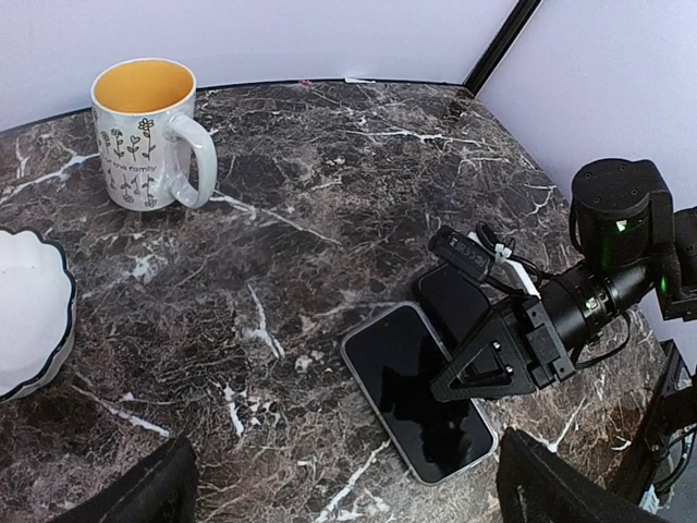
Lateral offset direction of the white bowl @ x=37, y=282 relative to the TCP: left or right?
Left.
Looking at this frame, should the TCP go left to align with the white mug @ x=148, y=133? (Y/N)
Y.
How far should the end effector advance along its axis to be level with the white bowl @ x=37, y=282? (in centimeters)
Roughly 14.7 cm.
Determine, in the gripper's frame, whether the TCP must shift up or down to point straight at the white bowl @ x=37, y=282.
Down.
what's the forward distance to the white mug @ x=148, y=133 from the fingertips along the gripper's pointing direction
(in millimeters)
Roughly 197 mm.
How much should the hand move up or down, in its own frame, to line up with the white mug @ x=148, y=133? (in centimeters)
7.7 cm up.
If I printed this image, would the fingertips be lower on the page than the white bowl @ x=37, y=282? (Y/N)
Y.
